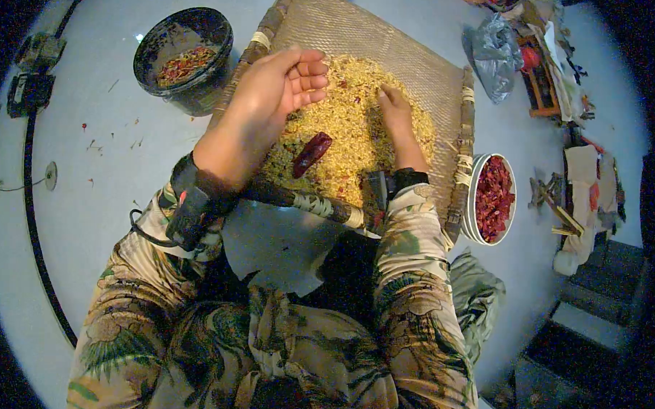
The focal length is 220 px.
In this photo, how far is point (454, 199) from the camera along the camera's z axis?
1.528ft

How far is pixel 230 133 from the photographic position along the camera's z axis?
17.3 centimetres

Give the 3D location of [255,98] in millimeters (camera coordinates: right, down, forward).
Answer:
(-63, -95, 176)

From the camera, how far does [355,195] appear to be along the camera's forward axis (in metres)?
0.456

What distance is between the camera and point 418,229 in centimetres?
30.5

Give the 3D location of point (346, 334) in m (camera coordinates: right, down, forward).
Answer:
(0.023, 0.149, 0.224)

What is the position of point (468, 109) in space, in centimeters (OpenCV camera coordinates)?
(39.0, -26.0, 48.4)

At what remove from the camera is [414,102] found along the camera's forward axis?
0.509 m

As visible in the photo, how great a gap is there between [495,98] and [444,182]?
3.321 ft

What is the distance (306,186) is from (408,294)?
280mm

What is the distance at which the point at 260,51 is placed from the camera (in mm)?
309

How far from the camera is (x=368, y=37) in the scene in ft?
1.471

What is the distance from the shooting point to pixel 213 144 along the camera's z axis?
0.172m

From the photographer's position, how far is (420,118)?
1.618ft
